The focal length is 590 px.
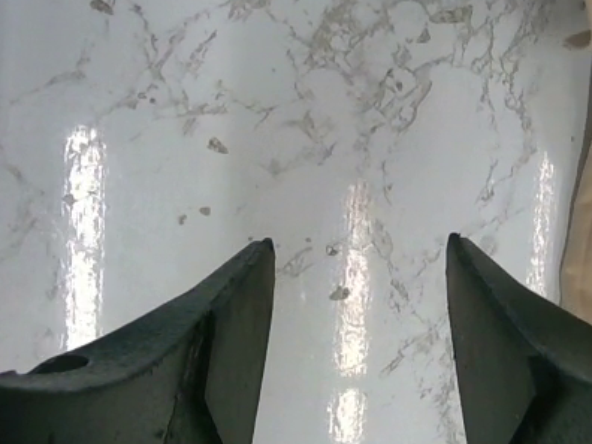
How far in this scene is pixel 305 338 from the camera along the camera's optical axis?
1.078ft

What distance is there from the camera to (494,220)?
0.337 m

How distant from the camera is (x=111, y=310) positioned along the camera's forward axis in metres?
0.308

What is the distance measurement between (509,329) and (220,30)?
0.245 metres

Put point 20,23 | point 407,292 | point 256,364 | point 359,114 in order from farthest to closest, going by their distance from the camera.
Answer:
point 407,292, point 359,114, point 20,23, point 256,364

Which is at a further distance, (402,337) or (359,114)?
(402,337)

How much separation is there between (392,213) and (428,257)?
0.035 metres

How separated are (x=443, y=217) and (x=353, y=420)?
12.7 centimetres

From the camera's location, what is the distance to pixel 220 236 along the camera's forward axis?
311 mm

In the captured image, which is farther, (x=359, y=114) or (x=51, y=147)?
(x=359, y=114)

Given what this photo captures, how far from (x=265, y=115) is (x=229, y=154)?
2.7 cm

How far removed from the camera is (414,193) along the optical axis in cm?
32.6

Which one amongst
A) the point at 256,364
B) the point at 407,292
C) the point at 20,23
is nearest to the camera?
the point at 256,364

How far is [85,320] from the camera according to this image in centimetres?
30.7

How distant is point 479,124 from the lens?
1.070 ft

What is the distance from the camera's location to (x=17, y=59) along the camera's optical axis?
0.925 feet

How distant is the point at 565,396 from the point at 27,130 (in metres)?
0.281

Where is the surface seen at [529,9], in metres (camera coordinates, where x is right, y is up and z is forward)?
(0.136, 0.124, 0.320)

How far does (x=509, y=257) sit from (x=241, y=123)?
0.176m

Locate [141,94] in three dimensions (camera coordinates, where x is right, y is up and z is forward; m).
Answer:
(-0.075, 0.063, 0.293)

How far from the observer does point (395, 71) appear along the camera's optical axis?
0.313m

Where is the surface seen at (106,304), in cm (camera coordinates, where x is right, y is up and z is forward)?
(-9.3, -4.0, 30.7)

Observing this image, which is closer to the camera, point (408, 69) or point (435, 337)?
point (408, 69)
